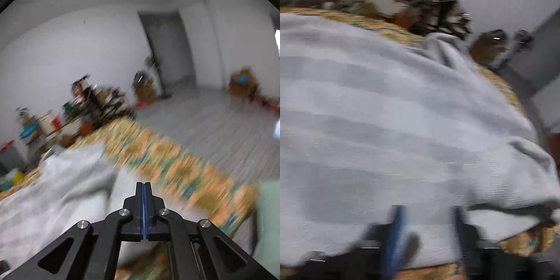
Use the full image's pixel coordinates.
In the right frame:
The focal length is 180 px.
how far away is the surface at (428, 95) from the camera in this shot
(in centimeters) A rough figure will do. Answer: 24
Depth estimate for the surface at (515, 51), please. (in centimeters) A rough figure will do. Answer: 249
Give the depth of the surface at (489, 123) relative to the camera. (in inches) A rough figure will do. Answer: 10
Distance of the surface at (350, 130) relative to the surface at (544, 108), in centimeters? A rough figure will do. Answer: 378
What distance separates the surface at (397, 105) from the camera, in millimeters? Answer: 208
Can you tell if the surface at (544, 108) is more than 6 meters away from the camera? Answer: nope
